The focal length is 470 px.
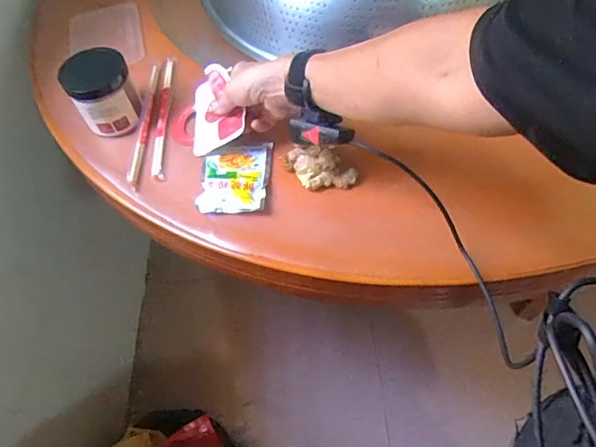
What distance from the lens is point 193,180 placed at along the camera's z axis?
620 millimetres

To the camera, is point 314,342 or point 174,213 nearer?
point 174,213

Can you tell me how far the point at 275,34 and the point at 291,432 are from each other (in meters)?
0.94

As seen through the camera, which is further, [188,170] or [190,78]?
[190,78]

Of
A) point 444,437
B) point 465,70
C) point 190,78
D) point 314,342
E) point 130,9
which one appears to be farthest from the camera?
point 314,342

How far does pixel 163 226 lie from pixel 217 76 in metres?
0.21

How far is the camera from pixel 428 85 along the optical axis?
0.37 meters

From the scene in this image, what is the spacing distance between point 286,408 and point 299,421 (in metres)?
0.04

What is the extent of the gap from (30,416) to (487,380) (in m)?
1.01

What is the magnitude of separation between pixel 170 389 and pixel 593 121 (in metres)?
1.14

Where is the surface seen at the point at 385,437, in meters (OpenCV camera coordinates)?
(0.217, 0.529, 1.169)

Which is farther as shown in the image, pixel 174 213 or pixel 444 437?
pixel 444 437

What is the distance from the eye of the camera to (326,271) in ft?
1.73

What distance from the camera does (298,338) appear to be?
1294 mm

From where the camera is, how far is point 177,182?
24.28 inches

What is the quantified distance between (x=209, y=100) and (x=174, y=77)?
11.5 centimetres

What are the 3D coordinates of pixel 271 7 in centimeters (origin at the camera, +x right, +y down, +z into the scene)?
(-3.7, -29.9, 65.5)

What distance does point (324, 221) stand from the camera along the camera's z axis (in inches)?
22.45

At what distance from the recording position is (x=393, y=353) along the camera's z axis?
4.196 feet

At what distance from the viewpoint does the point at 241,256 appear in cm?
55.8

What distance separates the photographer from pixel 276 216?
0.58m

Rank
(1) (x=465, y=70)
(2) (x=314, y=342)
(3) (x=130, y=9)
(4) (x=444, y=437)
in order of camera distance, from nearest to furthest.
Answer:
(1) (x=465, y=70), (3) (x=130, y=9), (4) (x=444, y=437), (2) (x=314, y=342)

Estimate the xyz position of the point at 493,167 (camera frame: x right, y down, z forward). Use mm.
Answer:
(232, -66, 563)
